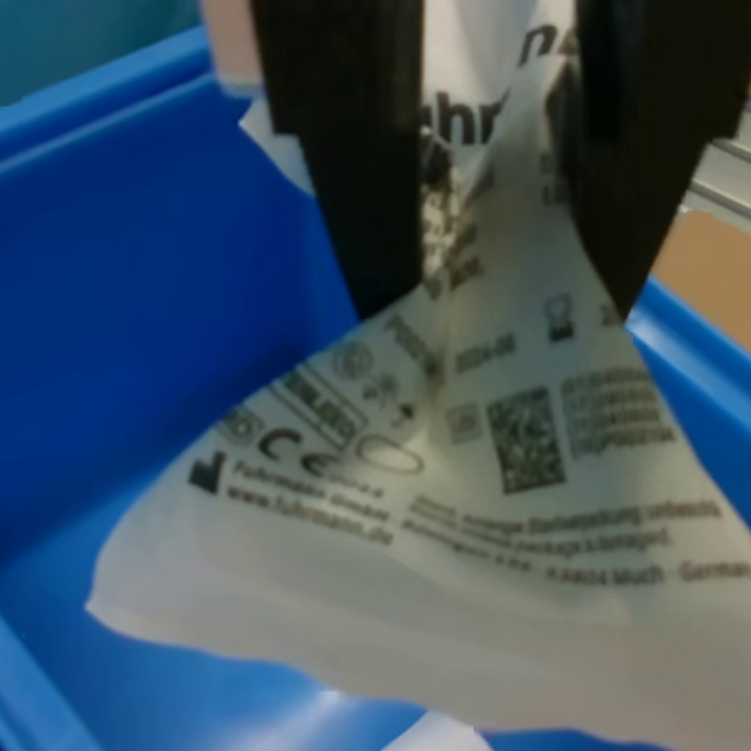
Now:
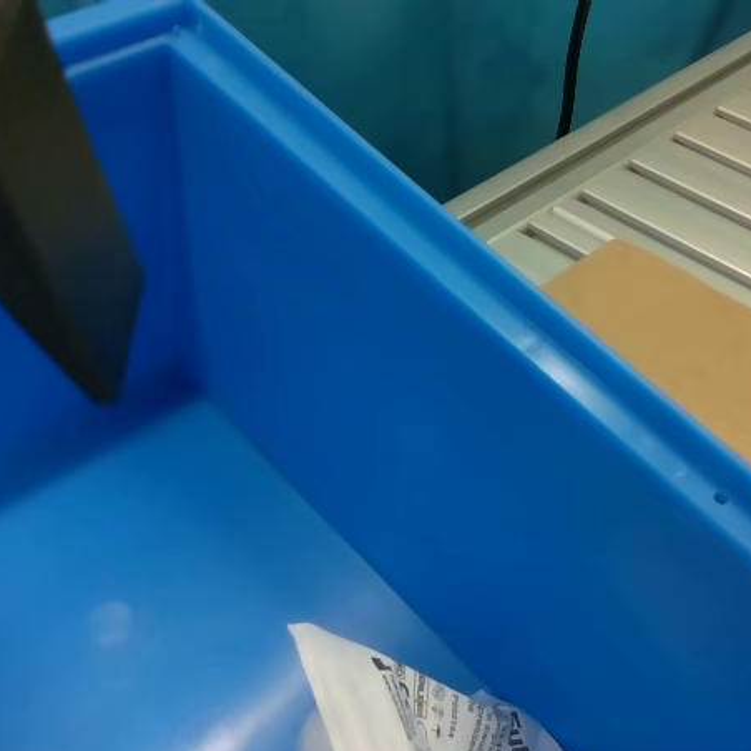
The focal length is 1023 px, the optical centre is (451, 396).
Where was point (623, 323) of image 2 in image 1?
[702, 292]
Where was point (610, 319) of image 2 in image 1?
[689, 289]
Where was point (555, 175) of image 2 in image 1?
hidden
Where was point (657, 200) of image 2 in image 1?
[732, 170]
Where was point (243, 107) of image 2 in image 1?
hidden
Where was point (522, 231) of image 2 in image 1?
hidden
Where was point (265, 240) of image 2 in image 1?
hidden
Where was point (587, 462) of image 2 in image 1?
[683, 423]
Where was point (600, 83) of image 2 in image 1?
hidden
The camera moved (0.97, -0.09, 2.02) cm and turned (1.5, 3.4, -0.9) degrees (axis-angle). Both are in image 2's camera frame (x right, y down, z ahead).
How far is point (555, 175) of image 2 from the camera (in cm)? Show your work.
Same point in image 1: hidden, so can't triangulate
Estimated depth ≈ 50.3 cm
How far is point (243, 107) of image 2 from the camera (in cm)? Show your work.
Same point in image 1: hidden, so can't triangulate
Estimated depth ≈ 23.7 cm
